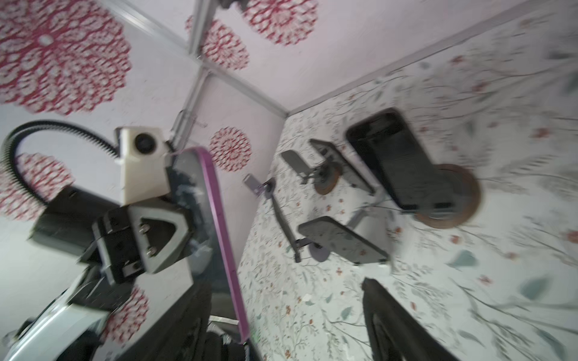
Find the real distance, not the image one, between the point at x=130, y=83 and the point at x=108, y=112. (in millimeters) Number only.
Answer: 112
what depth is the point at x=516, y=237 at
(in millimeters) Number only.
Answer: 230
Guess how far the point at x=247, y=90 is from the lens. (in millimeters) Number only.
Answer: 836
